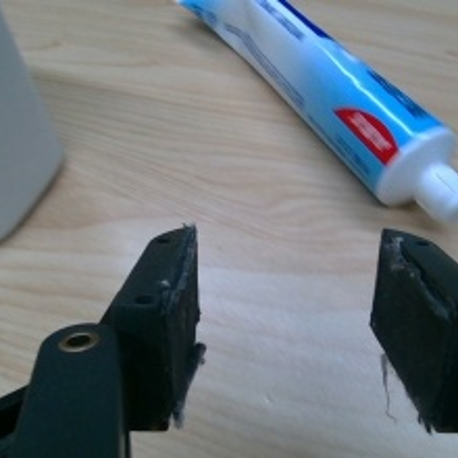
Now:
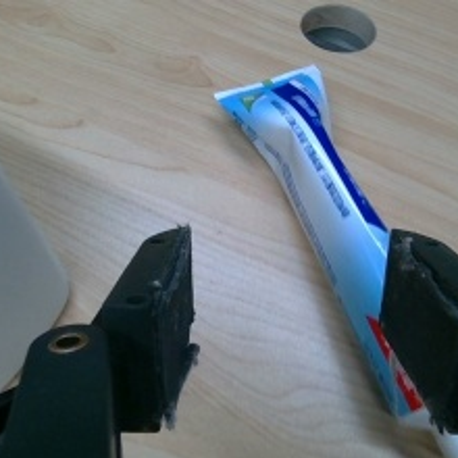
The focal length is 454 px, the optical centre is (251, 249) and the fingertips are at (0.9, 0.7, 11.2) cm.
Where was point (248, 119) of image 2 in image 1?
[206, 5]
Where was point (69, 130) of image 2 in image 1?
[47, 49]
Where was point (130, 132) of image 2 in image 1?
[101, 44]
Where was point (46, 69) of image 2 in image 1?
[19, 12]
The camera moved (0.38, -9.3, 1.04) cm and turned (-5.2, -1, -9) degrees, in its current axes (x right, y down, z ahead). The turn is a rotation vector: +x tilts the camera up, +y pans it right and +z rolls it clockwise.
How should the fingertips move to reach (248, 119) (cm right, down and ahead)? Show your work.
In image 1: (206, 5)
Lens distortion: small
Corrected for the turn = (206, 5) rotated by (5.2, 1, 9) degrees = (256, -54)
Parallax in y = -54 - 119 = -173 px
Pixels from centre = -54 - 249 = -303 px
Depth = (focal length * move down - pixels from centre * move ahead) / parallax = (454 * (-9.3) - (-303) * 1.04) / (-173) = (-4222.2 - (-315.12)) / (-173) = -3907.08 / (-173) = 22.6 cm
Right of the camera = (x - centre x) * depth / focal length = (248 - 251) * 22.6 / 454 = -0.1 cm
Down from the camera = (y - centre y) * depth / focal length = (119 - 249) * 22.6 / 454 = -6.5 cm
From the fingertips = (right, down, depth) - fingertips = (-0.1, -6.5, 22.6) - (0.9, 0.7, 11.2) = (-1.0, -7.2, 11.4) cm
Is that point where the fingertips would close? no
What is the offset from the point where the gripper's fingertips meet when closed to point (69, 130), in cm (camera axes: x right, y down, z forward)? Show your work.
In image 1: (47, 49)
Lens distortion: small
Corrected for the turn = (47, 49) rotated by (5.2, 1, 9) degrees = (85, -31)
Parallax in y = -31 - 130 = -161 px
Pixels from centre = -31 - 249 = -280 px
Depth = (focal length * move down - pixels from centre * move ahead) / parallax = (454 * (-9.3) - (-280) * 1.04) / (-161) = (-4222.2 - (-291.2)) / (-161) = -3931 / (-161) = 24.4 cm
Right of the camera = (x - centre x) * depth / focal length = (69 - 251) * 24.4 / 454 = -9.8 cm
Down from the camera = (y - centre y) * depth / focal length = (130 - 249) * 24.4 / 454 = -6.4 cm
From the fingertips = (right, down, depth) - fingertips = (-9.8, -6.4, 24.4) - (0.9, 0.7, 11.2) = (-10.7, -7.1, 13.2) cm
Is that point where the fingertips would close? no
